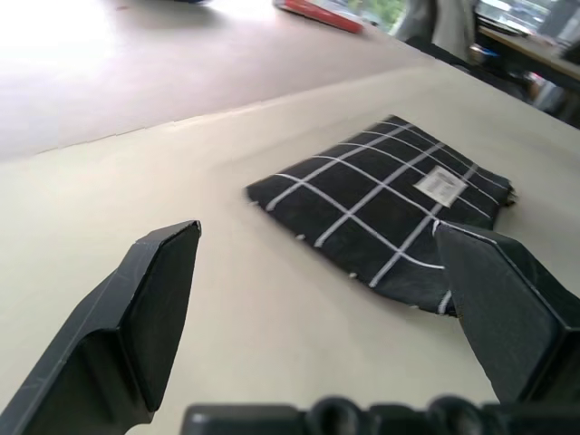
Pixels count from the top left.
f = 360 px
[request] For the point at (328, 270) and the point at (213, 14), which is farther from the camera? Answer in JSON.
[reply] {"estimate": "point at (213, 14)"}
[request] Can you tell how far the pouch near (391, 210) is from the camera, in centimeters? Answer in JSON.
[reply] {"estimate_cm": 22.0}
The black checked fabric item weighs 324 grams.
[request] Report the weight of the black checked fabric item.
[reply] 324 grams
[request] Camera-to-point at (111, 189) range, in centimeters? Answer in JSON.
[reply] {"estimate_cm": 19.8}
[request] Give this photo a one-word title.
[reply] Pouch
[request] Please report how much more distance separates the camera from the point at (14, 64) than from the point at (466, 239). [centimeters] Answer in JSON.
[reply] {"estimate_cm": 16.8}
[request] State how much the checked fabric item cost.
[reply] I can't tell from the photo how much it cost.
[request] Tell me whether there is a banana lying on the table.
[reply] No, there is no banana on the table.
